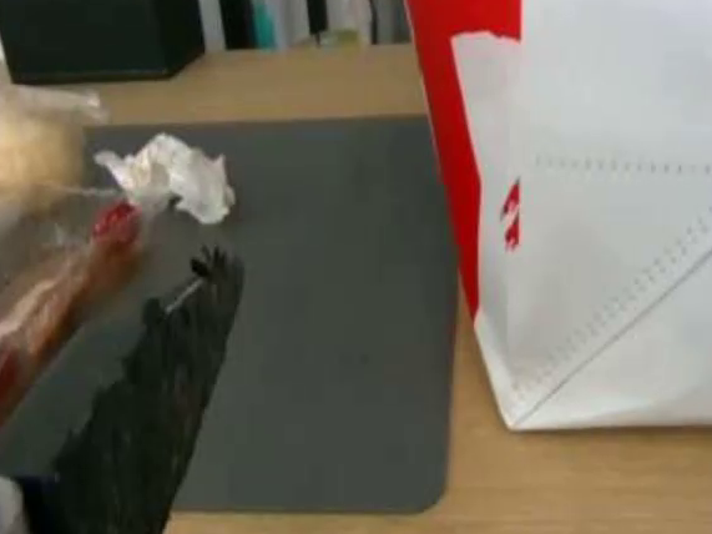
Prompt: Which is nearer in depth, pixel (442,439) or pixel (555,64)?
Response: pixel (555,64)

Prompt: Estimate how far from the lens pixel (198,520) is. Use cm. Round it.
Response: 26

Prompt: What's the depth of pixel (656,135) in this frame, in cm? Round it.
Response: 22

